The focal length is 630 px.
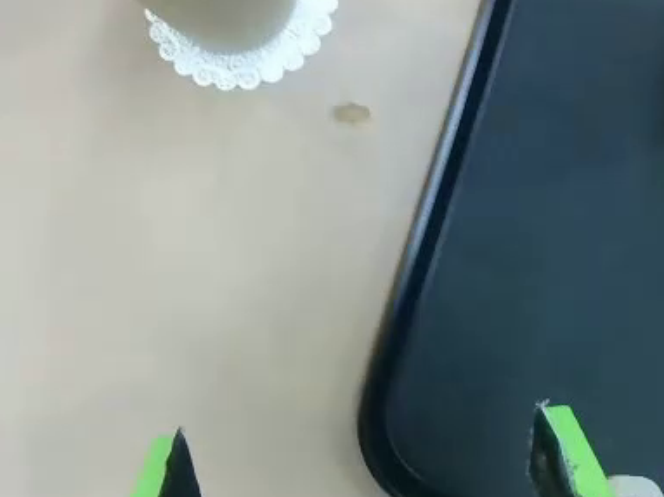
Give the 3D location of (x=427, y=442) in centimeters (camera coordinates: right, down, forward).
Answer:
(4.6, 9.7, 29.9)

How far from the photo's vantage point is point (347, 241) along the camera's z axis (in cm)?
29.7

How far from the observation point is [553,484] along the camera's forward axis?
116 millimetres

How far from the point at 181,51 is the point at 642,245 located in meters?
0.251

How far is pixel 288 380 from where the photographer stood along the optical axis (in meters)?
0.302

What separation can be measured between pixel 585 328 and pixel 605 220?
55mm

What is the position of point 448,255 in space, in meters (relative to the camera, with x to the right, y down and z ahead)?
(0.055, 0.003, 0.294)

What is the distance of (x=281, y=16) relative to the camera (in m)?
0.274

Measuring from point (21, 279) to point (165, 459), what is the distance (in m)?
0.227

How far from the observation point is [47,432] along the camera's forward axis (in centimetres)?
30.9

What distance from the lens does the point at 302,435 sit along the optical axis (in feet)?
0.996

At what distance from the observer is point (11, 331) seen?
1.007ft

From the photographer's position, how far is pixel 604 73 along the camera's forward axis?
0.286 metres

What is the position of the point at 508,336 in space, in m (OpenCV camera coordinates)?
(0.085, 0.043, 0.295)

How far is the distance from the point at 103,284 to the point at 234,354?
2.97 inches

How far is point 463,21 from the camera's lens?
0.952 ft

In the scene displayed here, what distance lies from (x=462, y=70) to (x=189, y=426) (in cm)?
22.0

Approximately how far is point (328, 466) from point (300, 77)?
19.3cm
